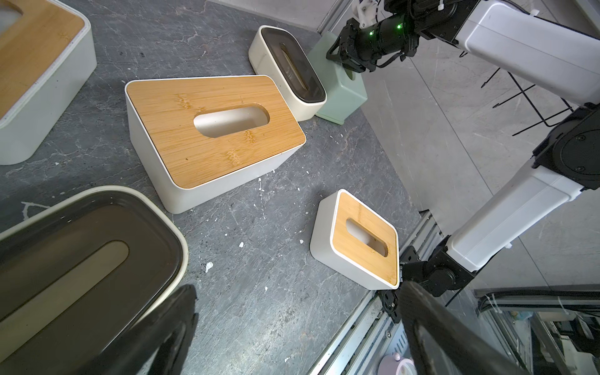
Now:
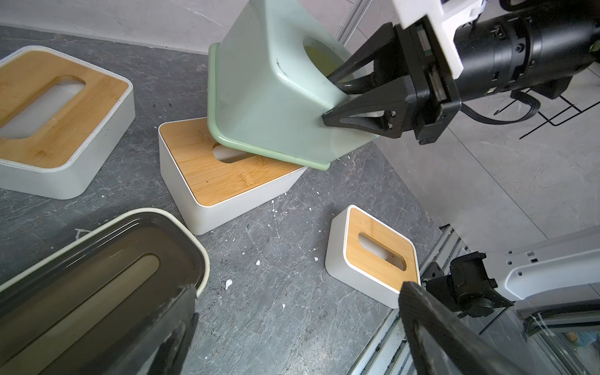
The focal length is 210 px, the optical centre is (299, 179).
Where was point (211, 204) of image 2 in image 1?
[191, 186]
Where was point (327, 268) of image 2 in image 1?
[312, 251]
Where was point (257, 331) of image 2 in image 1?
[237, 314]
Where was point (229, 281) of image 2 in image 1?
[209, 264]
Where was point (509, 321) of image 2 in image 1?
[467, 299]
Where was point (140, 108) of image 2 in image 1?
[103, 55]
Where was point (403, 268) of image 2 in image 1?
[385, 254]
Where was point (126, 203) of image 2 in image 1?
[88, 173]
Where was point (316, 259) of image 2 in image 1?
[301, 241]
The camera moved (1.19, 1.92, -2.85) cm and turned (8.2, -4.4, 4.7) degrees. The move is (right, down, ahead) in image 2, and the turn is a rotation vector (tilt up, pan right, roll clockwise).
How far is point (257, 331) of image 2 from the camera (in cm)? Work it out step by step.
Match in image 1: (237, 314)
Lens distortion: small, but non-square pixels can throw off triangulation
Estimated depth ≈ 28.8 cm
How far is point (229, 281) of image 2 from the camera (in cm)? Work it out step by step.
Match in image 1: (209, 264)
Lens distortion: small, but non-square pixels can throw off triangulation
Estimated depth ≈ 30.3 cm
